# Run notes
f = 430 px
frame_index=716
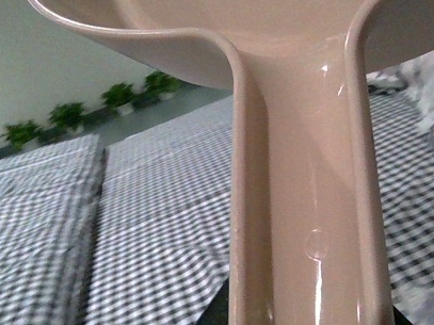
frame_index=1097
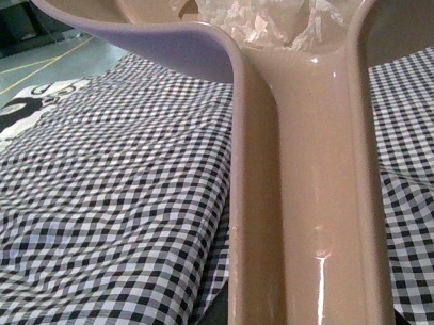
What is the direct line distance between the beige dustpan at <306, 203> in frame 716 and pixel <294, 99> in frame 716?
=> 29mm
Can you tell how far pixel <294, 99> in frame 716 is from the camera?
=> 108mm
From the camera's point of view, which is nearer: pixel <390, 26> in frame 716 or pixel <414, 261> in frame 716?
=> pixel <390, 26> in frame 716
